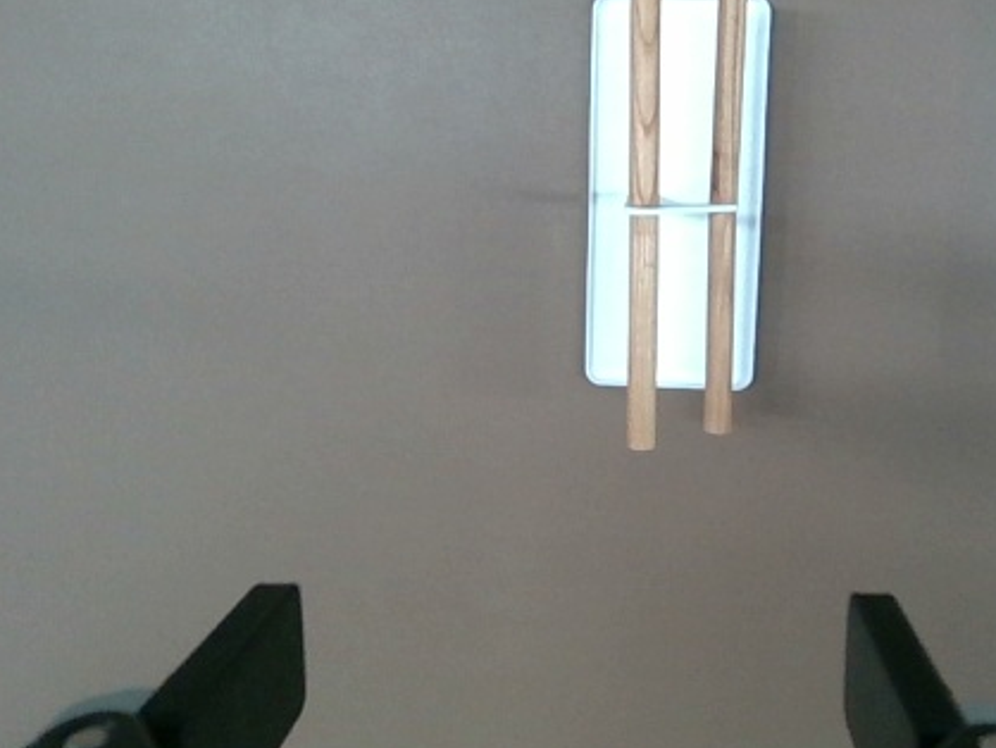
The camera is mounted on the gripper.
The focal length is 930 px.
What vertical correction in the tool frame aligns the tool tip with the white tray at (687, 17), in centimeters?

The gripper should go 19.2 centimetres up.

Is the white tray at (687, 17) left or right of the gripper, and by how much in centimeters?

Roughly 4.1 centimetres right for the white tray.

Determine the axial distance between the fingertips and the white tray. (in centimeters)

Approximately 39.9 centimetres.

